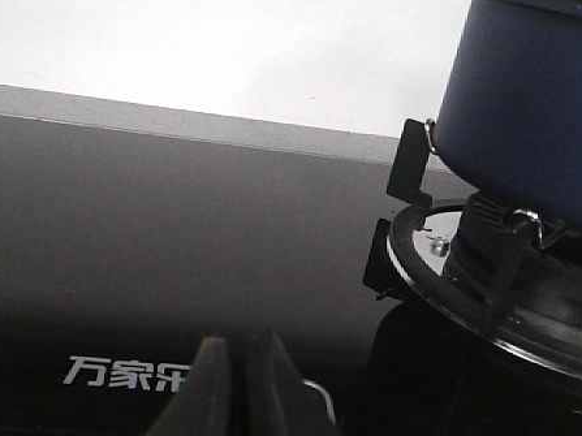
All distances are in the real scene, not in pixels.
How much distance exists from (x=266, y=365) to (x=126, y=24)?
0.470 m

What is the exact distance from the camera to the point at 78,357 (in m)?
0.235

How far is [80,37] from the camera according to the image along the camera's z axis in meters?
0.513

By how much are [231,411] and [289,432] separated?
12 mm

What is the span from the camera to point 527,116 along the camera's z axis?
269 millimetres

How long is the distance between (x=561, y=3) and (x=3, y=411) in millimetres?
243

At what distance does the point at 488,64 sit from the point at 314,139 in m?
0.261

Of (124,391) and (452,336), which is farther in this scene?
(452,336)

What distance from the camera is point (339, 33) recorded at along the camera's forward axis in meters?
0.543

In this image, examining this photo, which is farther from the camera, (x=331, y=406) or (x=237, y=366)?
(x=331, y=406)

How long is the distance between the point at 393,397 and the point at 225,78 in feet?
1.191

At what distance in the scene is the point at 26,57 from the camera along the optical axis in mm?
513

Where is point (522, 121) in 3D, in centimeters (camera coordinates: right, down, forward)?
(9.4, -4.0, 27.1)

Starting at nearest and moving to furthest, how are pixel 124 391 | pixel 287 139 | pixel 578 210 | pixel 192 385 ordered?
pixel 192 385 < pixel 124 391 < pixel 578 210 < pixel 287 139

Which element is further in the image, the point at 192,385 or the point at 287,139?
the point at 287,139

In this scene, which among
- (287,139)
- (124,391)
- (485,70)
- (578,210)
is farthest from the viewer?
(287,139)

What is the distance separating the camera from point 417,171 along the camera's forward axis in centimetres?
39.1

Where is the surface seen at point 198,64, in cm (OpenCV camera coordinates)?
(-7.8, -13.0, 53.7)

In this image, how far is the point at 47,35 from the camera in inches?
20.01

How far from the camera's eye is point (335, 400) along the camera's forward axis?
9.52 inches

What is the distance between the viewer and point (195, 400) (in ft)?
0.289

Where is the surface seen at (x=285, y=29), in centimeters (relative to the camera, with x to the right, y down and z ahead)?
(-0.4, -15.8, 53.5)

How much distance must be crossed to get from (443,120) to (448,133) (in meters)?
0.011
